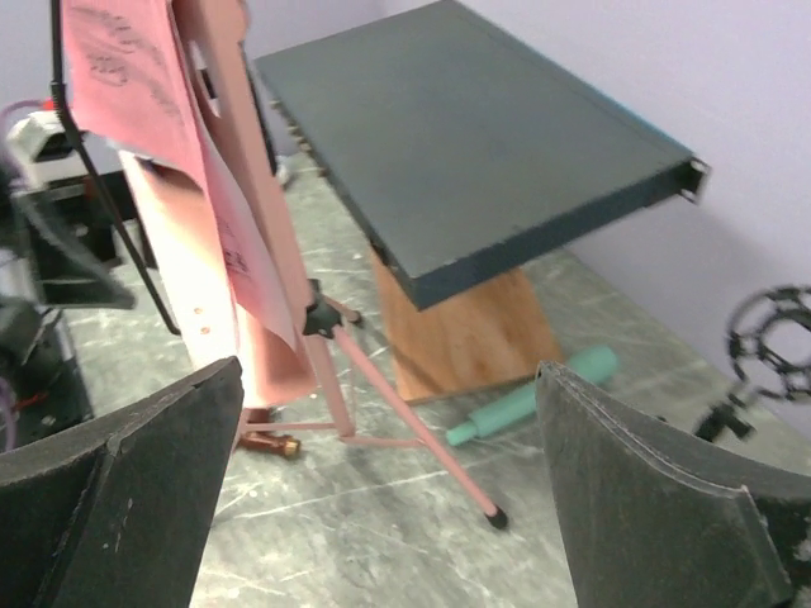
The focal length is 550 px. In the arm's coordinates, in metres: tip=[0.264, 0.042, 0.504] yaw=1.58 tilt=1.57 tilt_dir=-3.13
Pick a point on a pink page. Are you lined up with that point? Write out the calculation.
Pink page: pixel (134, 100)
Spot straight below the gripper: below the picture
Error right in the picture ≈ -0.128 m
Error up in the picture ≈ 0.161 m
Picture right, in the arm's axes = (cos(yaw), sin(yaw)) = (cos(1.58), sin(1.58)) = (-0.009, 1.000)
Picture up, in the arm's axes = (-sin(yaw), cos(yaw)) = (-1.000, -0.009)
Move = error right × picture right + error up × picture up = -0.128 × (-0.009, 1.000) + 0.161 × (-1.000, -0.009) = (-0.160, -0.129) m
Target = tip + move = (0.264, 0.042) + (-0.160, -0.129) = (0.104, -0.087) m
Distance to move = √((-0.160)² + (-0.129)²) = 0.206 m
Lined up (within 0.02 m)? 0.206 ≥ 0.02, so no
